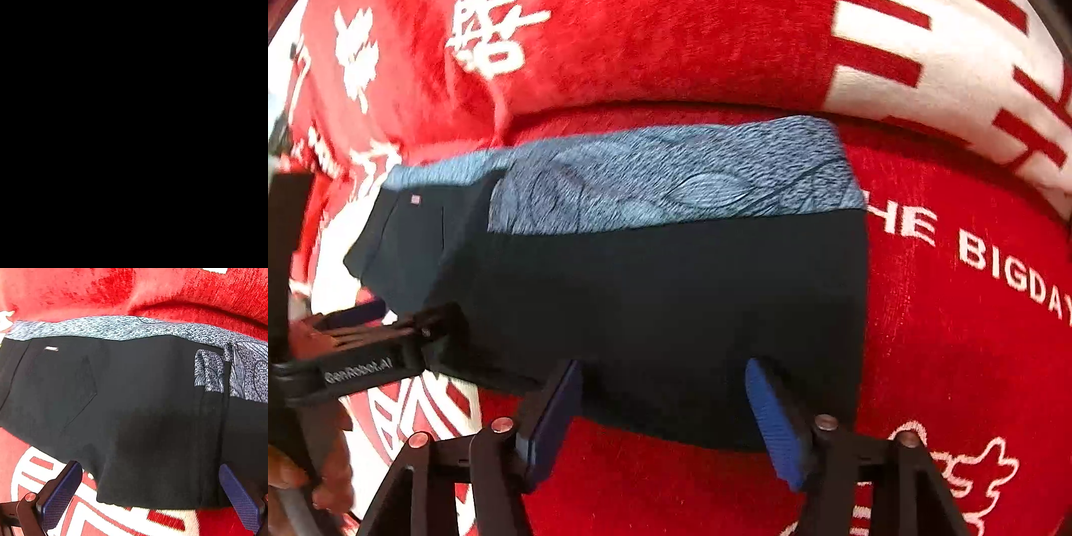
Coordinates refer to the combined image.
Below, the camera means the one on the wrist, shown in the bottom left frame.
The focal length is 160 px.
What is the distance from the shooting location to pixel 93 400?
0.203 metres

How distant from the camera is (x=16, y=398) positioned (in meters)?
0.228

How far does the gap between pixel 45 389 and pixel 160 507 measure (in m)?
0.220

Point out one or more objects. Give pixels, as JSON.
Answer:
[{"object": "pants", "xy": [161, 419]}]

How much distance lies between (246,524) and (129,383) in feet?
0.591

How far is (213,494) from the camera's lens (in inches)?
5.59

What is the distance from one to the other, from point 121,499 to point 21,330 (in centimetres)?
36.0

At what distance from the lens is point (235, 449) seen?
0.499 ft

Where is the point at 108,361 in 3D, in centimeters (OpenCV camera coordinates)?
(-3.4, -5.4, 21.4)

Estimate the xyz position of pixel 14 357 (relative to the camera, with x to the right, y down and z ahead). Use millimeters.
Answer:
(-239, -91, 254)

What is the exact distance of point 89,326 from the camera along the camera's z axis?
0.765ft

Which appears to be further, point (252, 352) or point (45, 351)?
point (45, 351)

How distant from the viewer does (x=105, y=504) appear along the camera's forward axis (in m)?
0.167

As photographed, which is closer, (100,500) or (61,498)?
(61,498)

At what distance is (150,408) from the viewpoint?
0.606ft

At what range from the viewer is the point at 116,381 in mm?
203

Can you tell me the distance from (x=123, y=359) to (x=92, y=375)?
0.151 feet

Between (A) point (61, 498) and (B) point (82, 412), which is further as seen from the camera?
(B) point (82, 412)
